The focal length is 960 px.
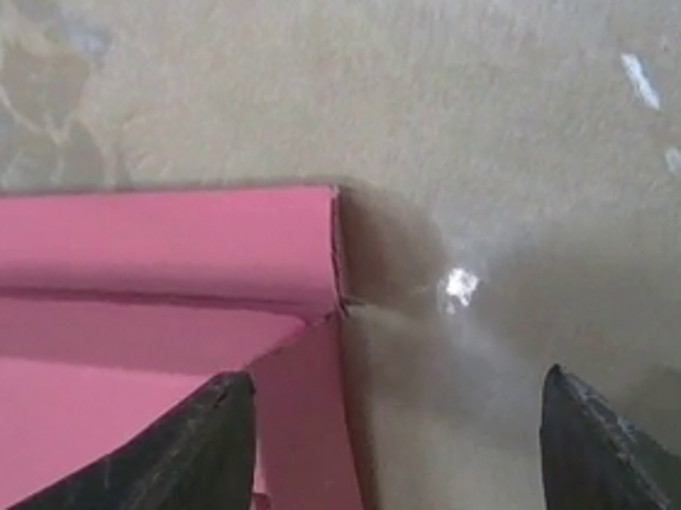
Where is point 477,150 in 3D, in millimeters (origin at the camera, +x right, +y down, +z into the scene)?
(24, -18, 168)

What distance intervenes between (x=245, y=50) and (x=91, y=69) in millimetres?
45

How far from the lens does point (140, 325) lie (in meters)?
0.20

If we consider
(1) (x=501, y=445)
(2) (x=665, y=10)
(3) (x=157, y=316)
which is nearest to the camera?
(2) (x=665, y=10)

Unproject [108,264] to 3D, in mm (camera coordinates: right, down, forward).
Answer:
(-52, 2, 220)

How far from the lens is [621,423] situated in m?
0.12

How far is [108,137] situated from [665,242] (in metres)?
0.13

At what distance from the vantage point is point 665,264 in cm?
15.2

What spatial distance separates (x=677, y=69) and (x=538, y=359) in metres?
0.06

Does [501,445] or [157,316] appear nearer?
[501,445]

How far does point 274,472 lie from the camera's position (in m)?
0.17

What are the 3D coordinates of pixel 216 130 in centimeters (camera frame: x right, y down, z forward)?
(-2.5, -2.6, 20.1)

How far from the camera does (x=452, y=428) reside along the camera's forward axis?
0.591 ft

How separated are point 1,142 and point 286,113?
3.50 inches

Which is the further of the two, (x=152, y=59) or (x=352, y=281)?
(x=152, y=59)

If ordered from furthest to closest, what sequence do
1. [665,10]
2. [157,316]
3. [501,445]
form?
[157,316], [501,445], [665,10]

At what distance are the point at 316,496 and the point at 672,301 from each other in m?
0.07

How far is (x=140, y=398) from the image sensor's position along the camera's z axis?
17.7 centimetres

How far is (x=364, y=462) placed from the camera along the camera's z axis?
0.19m

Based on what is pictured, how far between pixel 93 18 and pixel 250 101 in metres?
0.05

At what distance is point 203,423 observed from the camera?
118mm

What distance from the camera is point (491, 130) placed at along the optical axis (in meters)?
0.17

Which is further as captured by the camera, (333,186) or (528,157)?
(333,186)
